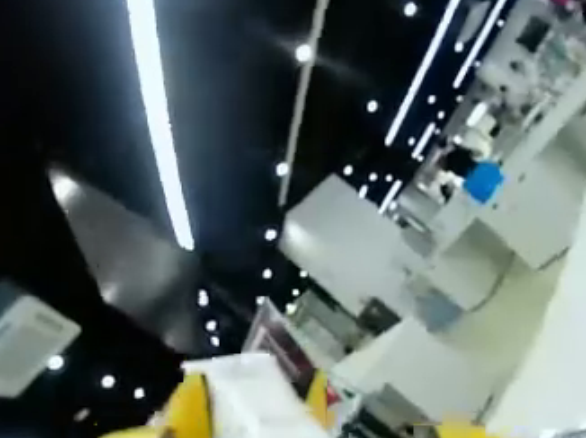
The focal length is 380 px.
### I want to know how far point (x=263, y=122) is from the camera.
a) 1.60m
b) 3.47m
b

### Depth reading at point (x=263, y=291)?
a) 5.86m
b) 10.44m
a

### Which is closer: point (x=62, y=99), point (x=243, y=112)?
a) point (x=243, y=112)
b) point (x=62, y=99)
b

### Range to point (x=88, y=135)?
a) 3.34m
b) 2.11m
c) 5.27m
d) 1.34m
b

### What's the camera's distance to point (x=207, y=6)?
a) 0.23m
b) 2.17m
c) 1.03m
d) 0.49m
b

### Point (x=568, y=108) — depth?
a) 8.41m
b) 2.02m
c) 0.99m
d) 4.13m
b

### How far is point (x=243, y=112) located from point (x=263, y=122)?
a) 0.17m
b) 0.33m
c) 0.64m
d) 0.09m
b

